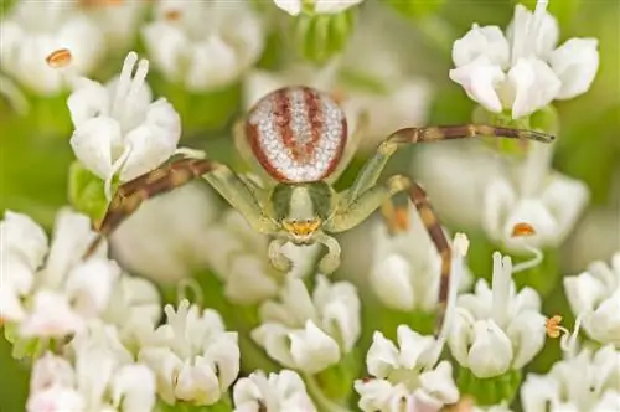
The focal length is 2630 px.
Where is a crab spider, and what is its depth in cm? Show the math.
Position in the image: (304, 176)
Endpoints: (114, 195), (549, 139)
Span in the image = √((549 − 114)² + (195 − 139)²) = 439 px
True span ≈ 1.3 cm
Distance = focal length × true span / span in the image = 2630 × 1.3 / 439 = 7.8 cm
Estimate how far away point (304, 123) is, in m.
0.079
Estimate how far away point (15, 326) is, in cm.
7.5
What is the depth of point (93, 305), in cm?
7.4
